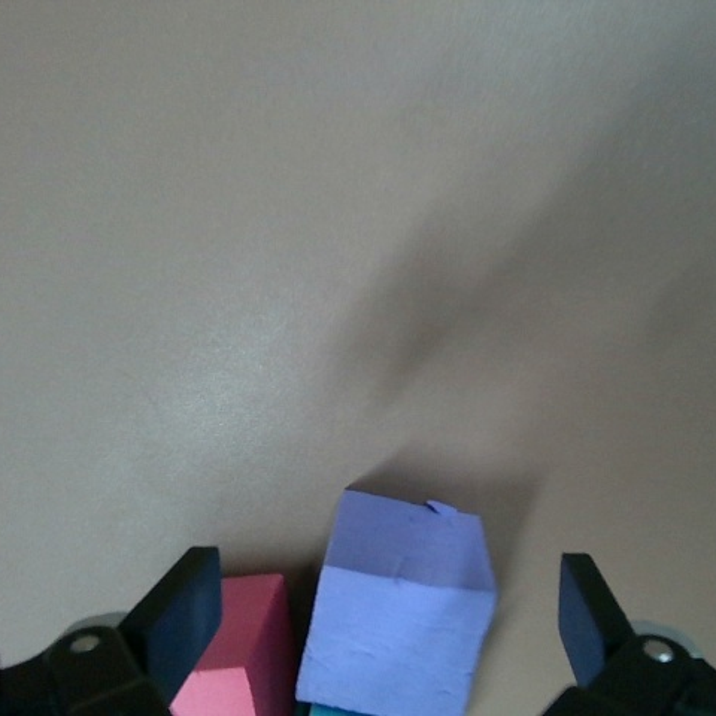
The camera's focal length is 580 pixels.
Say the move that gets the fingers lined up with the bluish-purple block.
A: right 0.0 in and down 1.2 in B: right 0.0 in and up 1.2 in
A
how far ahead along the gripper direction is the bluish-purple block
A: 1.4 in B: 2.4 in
A
